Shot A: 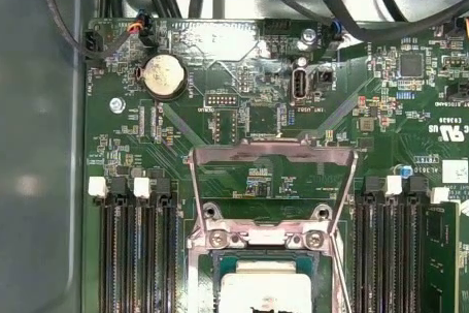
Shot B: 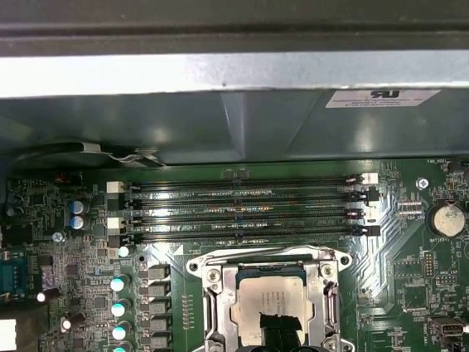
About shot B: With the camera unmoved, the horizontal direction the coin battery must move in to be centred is left.
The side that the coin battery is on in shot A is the left.
